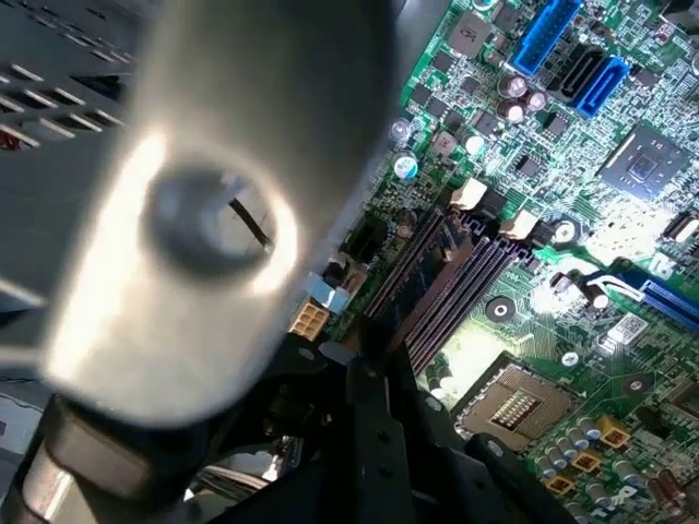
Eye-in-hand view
> I'd like the distance from the camera to the spot at pixel column 500, row 33. Report lengths in metres. Number only.
0.133
> Is distance camera to the spot at pixel column 632, row 98 smaller than 0.33 m? Answer yes or no.
yes
> Estimate depth: the spot at pixel column 551, row 49. Report lengths in metres. Number only.
0.133
> The spot at pixel column 537, row 200 — depth, in metres? Number only.
0.165
> What distance separates the spot at pixel column 678, row 334 from the camera, in metres? Number only.
0.200
> distance from camera to the spot at pixel column 622, row 133, in metres? Number only.
0.150
> How far from the camera would you say the spot at pixel column 616, row 182 is, in metres? Number only.
0.160
